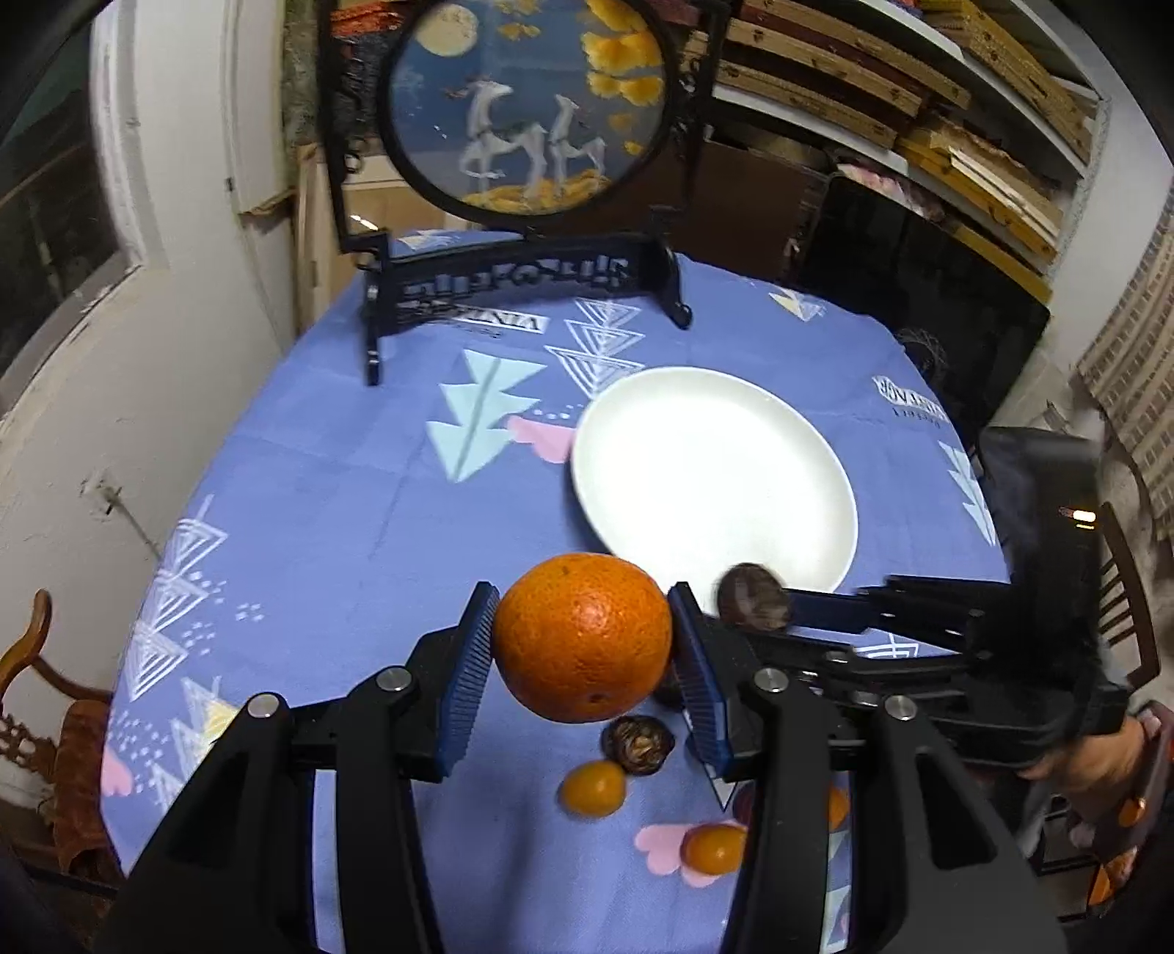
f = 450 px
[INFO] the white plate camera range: 384mm.
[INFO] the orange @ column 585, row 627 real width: 42mm.
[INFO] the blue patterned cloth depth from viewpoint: 324mm.
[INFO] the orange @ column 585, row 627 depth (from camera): 93mm.
